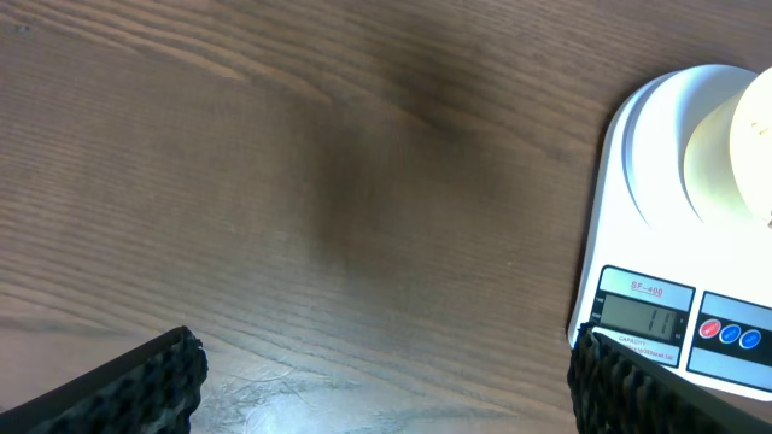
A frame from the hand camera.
The scene depth at the scale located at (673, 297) is 258 millimetres.
To be in line with the scale, the fingertips should slide 190 millimetres right.
